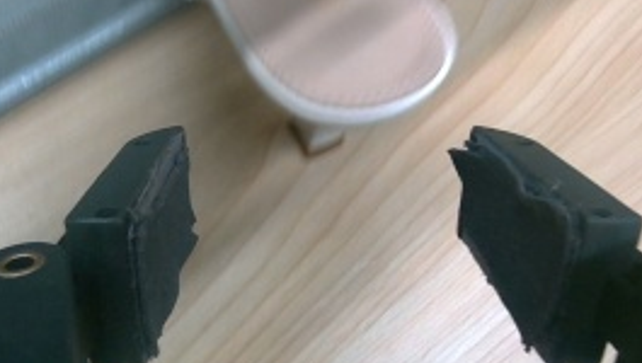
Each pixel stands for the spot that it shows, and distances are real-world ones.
Going straight from the spot at (13, 93) to the spot at (403, 163) covers 13.8 cm.
In camera coordinates, the spot at (500, 83) has a depth of 21.2 cm.
Judging by eye, the spot at (386, 330) is 17.4 cm from the camera.
In this photo, of the spot at (136, 163) and the spot at (13, 93), the more distant one is the spot at (13, 93).
Looking through the camera, the spot at (253, 156) is about 18.6 cm away.
